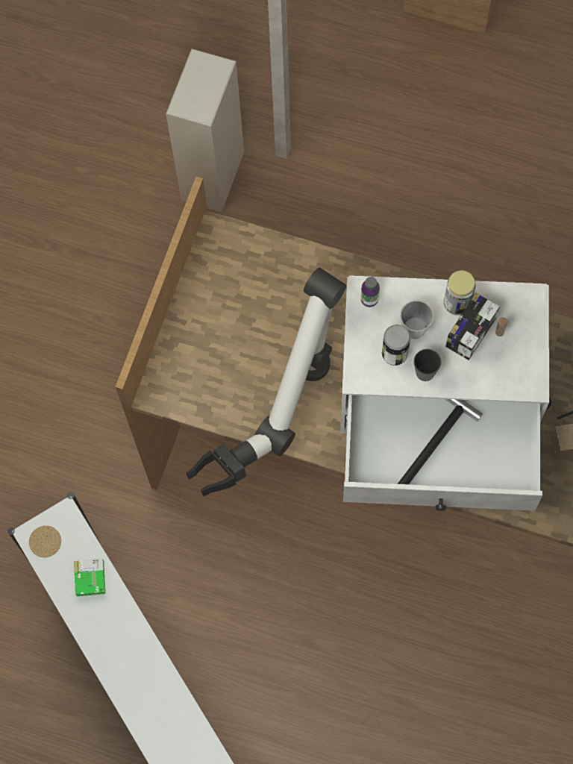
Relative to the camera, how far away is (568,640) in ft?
16.254

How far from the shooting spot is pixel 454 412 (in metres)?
4.142

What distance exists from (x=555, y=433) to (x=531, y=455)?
0.569 ft

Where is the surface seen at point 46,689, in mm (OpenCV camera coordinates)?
(-734, 939, 4931)

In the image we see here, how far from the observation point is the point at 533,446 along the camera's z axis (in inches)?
160.48

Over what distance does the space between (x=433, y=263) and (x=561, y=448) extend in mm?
1303

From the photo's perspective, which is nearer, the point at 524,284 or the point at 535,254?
the point at 524,284

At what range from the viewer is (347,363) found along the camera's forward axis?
4049 millimetres

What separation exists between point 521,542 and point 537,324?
3.877 ft

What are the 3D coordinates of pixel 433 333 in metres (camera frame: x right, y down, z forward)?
(0.372, -0.122, 4.072)

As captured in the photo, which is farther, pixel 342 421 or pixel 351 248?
pixel 351 248

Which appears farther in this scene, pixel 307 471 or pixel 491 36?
pixel 491 36

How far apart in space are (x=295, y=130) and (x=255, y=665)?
184.1 cm

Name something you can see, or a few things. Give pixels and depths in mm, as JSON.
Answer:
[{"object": "can", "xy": [395, 345], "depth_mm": 3934}, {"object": "cup", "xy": [427, 364], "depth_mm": 4041}]

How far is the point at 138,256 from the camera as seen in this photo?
17.723 ft

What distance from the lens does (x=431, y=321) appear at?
3.992 metres

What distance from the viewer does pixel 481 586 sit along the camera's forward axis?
501.4 cm

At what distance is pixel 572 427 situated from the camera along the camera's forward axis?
4.246m
